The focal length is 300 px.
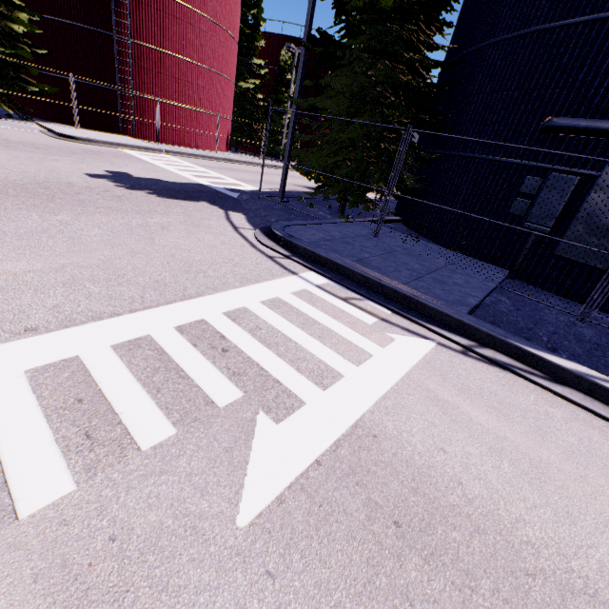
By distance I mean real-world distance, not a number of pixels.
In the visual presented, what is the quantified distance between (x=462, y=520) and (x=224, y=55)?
33870 mm

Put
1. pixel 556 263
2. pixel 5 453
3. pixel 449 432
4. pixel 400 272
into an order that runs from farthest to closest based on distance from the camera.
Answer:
1. pixel 556 263
2. pixel 400 272
3. pixel 449 432
4. pixel 5 453

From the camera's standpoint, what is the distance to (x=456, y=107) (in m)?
10.6

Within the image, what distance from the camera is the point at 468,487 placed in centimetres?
262

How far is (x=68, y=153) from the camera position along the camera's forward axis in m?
12.8

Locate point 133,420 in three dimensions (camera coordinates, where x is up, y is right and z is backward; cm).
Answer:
(-97, -143, -254)

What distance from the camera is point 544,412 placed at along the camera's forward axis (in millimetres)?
3768

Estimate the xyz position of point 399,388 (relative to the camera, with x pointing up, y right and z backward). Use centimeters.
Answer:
(-100, 112, -361)

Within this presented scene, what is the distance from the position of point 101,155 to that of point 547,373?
710 inches

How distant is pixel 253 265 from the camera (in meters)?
6.09

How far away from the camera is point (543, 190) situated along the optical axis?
7.88 meters

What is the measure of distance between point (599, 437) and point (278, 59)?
4274 centimetres

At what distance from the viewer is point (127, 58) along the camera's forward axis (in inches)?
837

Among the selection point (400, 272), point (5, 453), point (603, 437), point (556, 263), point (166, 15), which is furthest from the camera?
point (166, 15)

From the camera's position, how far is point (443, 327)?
5.15m

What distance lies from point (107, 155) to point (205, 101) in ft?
49.8

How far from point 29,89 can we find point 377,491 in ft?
88.8

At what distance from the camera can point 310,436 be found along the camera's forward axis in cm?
276

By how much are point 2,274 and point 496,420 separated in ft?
21.1

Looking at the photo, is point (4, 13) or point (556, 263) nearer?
point (556, 263)

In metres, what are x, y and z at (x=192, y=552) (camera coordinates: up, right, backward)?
(-1.50, -0.68, -1.84)

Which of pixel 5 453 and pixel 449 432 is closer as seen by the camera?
pixel 5 453

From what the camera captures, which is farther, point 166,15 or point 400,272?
point 166,15
